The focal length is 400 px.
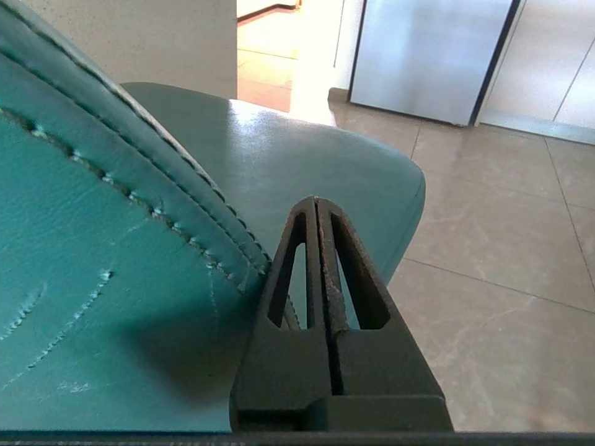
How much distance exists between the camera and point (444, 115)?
2.030 meters

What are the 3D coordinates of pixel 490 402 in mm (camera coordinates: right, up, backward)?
(421, -393, -874)

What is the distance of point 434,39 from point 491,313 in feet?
4.386

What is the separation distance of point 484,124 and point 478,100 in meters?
0.206

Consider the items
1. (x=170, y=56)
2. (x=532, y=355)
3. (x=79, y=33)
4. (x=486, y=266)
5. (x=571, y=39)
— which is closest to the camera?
(x=79, y=33)

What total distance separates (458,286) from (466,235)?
0.867ft

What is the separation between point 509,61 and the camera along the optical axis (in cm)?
187.6

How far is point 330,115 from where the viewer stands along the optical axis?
2.053 m

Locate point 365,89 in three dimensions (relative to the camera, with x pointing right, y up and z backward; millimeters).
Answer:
(359, 698, -2092)

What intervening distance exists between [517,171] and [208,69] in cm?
141.7

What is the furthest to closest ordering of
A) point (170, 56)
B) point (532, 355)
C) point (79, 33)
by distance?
1. point (532, 355)
2. point (170, 56)
3. point (79, 33)

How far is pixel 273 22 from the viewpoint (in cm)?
341.2

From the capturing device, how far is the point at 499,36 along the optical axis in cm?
175.8

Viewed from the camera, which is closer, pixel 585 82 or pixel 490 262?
pixel 490 262

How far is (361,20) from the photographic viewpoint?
1.917m

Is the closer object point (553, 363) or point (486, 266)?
point (553, 363)

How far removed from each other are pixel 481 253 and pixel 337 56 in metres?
1.325

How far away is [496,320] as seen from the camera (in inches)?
41.89

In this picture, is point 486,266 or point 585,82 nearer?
point 486,266

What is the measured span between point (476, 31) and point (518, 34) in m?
0.201

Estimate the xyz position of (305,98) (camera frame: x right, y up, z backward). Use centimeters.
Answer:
(4.8, 69.5, -222.0)

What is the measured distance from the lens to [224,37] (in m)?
0.936

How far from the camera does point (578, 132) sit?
194.3 cm
